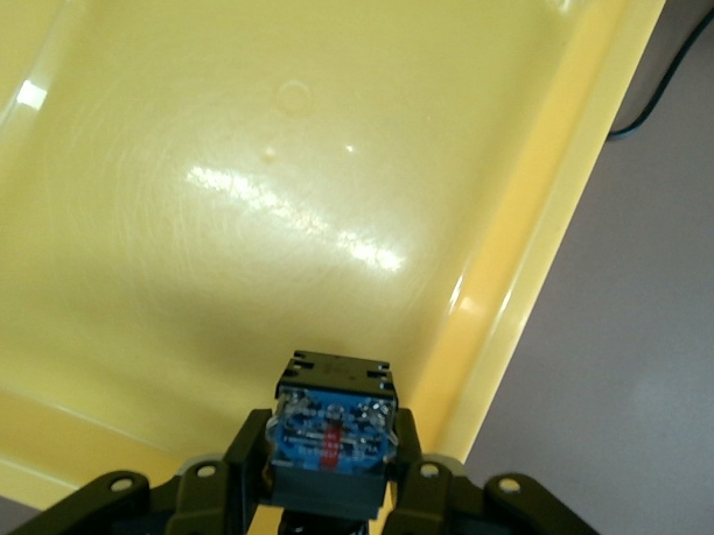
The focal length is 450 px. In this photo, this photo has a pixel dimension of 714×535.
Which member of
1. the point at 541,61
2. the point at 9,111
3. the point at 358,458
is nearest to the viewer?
the point at 358,458

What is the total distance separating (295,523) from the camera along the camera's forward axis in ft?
0.438

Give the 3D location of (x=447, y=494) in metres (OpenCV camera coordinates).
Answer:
(0.022, 0.055, 0.107)

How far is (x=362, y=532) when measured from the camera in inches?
5.38

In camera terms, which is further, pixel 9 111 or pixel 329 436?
pixel 9 111

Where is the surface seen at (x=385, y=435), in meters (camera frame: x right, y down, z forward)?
(0.008, 0.048, 0.129)

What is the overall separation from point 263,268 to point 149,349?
62 mm

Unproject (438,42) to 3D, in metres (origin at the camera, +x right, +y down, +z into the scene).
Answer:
(0.039, -0.108, 0.216)

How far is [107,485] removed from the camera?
107mm

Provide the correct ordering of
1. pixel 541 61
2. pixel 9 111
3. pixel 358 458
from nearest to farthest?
1. pixel 358 458
2. pixel 9 111
3. pixel 541 61

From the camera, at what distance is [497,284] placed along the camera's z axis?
0.201m

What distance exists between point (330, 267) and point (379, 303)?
0.094 feet

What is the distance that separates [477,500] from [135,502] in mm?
82

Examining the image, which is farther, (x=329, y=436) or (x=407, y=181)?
(x=407, y=181)

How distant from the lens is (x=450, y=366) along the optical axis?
20.6 cm

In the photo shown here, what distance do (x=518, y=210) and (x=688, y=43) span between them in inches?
5.20

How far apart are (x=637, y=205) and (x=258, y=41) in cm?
20.3

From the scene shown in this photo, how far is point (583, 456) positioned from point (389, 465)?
14.8 centimetres

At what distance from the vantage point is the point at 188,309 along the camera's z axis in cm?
20.5

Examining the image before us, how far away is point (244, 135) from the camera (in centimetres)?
20.7

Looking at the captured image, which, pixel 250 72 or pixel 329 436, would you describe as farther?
pixel 250 72

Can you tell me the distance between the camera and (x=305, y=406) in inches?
5.20

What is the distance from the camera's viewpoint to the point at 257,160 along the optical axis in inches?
8.19
